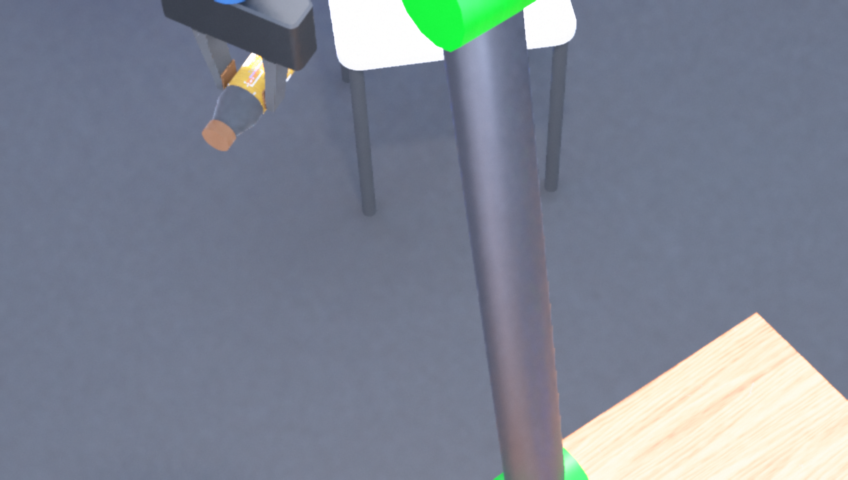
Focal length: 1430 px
Camera-to-point at x=518, y=468 range?
a: 1.3 m
b: 0.1 m
c: 0.3 m
d: 0.6 m
a

Answer this for the image: the point at x=509, y=327 closer to the camera than the point at x=188, y=303?
a: No
b: Yes
b

Find the difference in distance from the camera, the point at x=441, y=372 versus the point at x=730, y=381.
a: 2.4 m
b: 1.1 m
c: 5.1 m
d: 10.9 m
b

Please tell me the depth of the point at x=120, y=337 as seen from the camera.
a: 6.3 m
b: 4.2 m
c: 2.8 m
c

